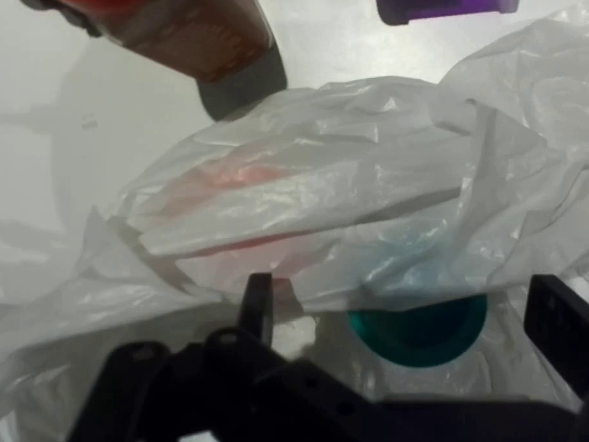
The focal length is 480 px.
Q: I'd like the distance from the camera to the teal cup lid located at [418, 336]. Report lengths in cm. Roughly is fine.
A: about 17 centimetres
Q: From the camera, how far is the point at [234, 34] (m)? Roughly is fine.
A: about 0.20 metres
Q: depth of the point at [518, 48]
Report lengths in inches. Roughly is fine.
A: about 7 inches
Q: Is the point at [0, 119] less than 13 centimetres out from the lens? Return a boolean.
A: false
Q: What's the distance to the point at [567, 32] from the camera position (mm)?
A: about 177 millimetres
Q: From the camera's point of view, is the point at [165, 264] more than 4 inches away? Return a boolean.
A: true
